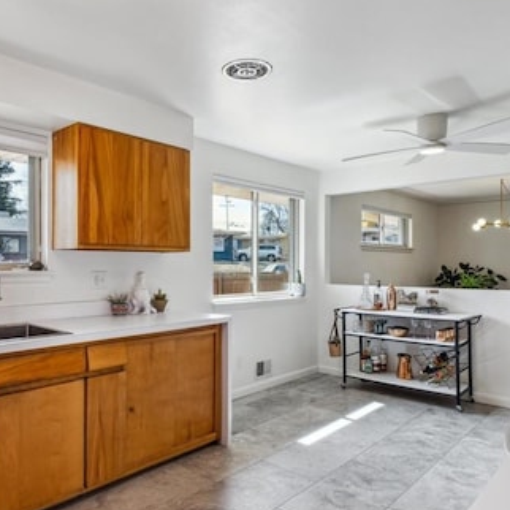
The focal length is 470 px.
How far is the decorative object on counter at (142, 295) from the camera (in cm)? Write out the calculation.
Edge pixels: (138, 270), (143, 314)
Actual size ~ 31.3 cm
Size in pixels = sqrt((143 - 138)**2 + (314 - 270)**2) = 44 px
Distance from the camera = focal length * actual size / size in pixels = 470 * 31.3 / 44 = 334.3 cm
